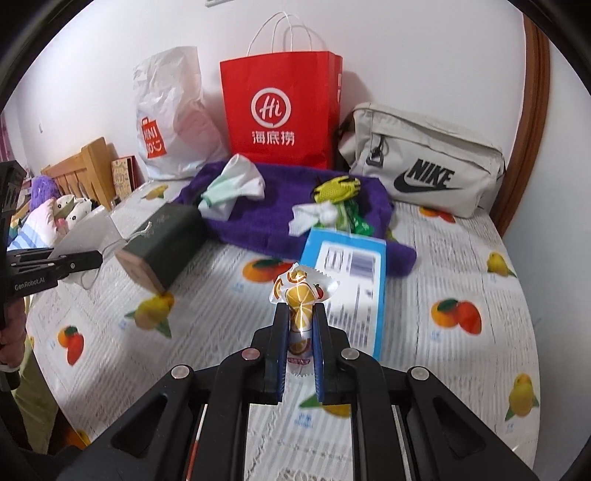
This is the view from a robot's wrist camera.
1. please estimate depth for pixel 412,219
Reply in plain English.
Somewhere near 0.377 metres.
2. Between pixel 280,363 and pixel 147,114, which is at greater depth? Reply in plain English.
It would be pixel 147,114.
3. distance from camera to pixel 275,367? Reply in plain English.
It's roughly 0.069 metres from the lens.
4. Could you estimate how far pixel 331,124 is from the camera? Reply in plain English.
Estimated at 0.391 metres.
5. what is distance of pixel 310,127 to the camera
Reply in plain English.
0.387 metres or so.
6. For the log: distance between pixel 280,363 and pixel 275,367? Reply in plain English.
It comes to 0.003 metres.
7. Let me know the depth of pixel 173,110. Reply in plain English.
The depth is 0.345 metres.
